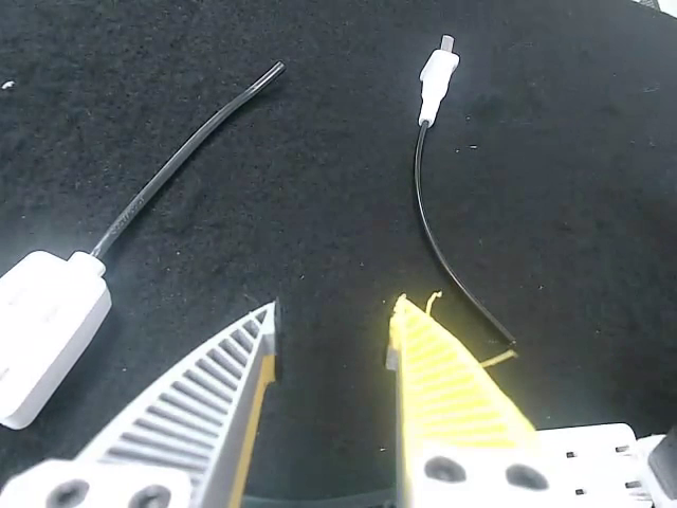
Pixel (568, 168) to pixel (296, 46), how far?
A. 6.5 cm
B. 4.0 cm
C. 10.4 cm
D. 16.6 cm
D
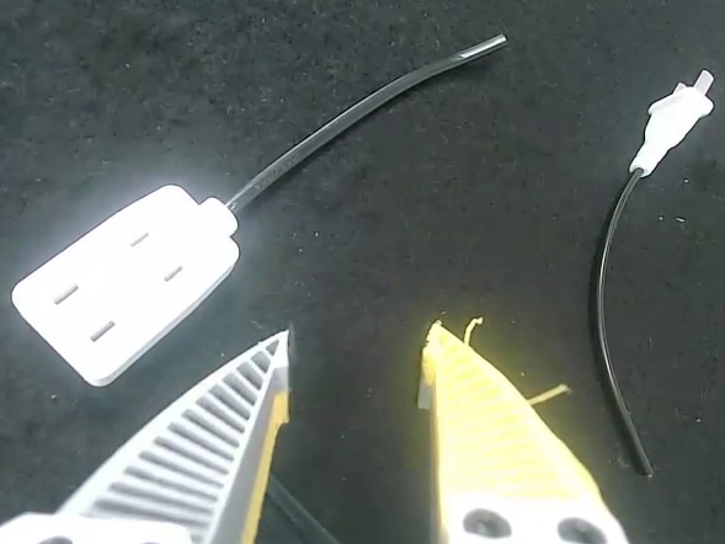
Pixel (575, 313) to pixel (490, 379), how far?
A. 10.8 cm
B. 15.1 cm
A
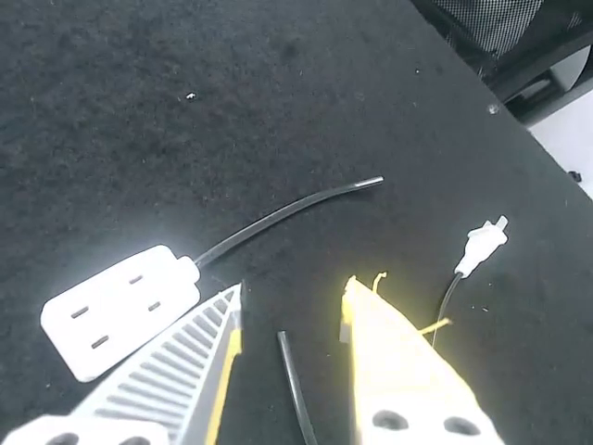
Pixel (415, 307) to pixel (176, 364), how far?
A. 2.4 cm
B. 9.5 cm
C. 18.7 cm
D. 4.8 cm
C
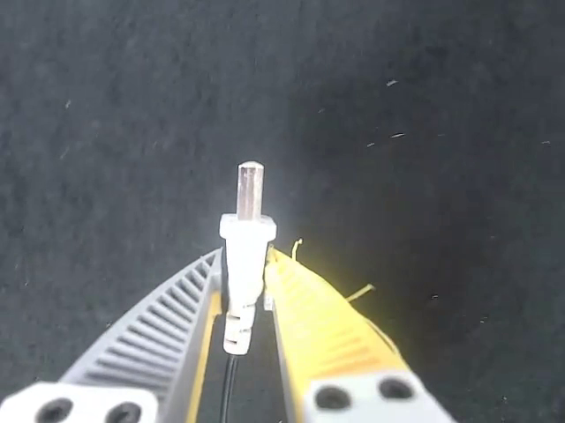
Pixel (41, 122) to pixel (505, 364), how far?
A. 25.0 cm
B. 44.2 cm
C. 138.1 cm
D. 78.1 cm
A
